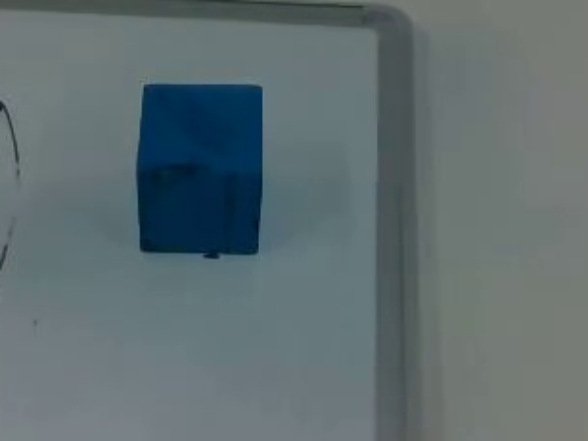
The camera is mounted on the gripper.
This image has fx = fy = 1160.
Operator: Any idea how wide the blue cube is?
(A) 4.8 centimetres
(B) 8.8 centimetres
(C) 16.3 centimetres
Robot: (A)
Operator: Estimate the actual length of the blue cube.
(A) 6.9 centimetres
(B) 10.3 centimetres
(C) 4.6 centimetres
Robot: (A)
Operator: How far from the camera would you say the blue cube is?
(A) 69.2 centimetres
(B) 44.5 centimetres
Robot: (B)
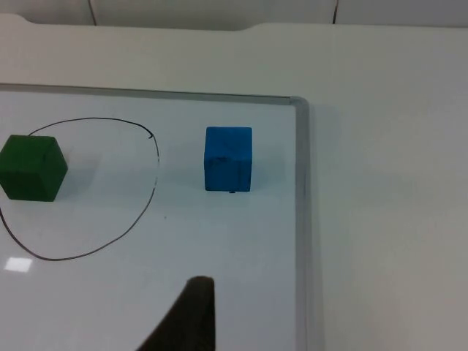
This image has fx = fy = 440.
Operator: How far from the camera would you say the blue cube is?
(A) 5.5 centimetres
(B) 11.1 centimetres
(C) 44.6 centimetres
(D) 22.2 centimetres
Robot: (C)
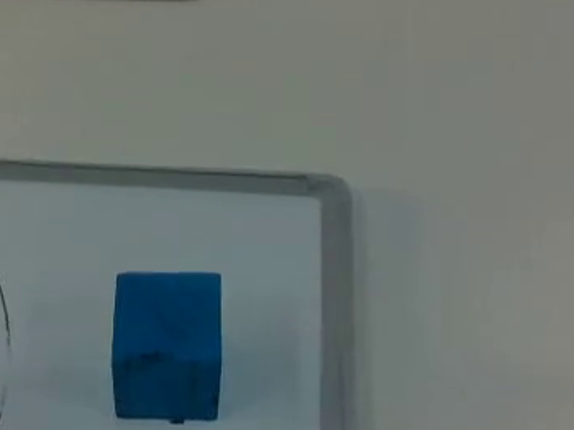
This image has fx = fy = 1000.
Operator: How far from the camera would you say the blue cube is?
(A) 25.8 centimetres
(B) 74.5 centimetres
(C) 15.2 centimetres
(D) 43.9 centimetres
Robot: (D)
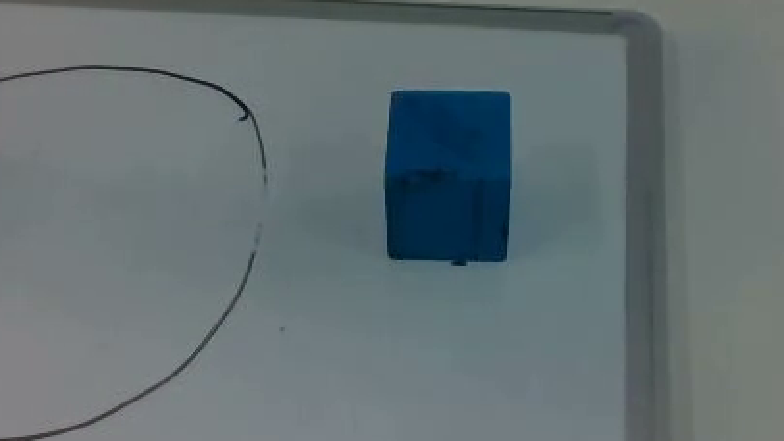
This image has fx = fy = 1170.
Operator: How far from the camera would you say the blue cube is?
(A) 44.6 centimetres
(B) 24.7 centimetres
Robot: (A)
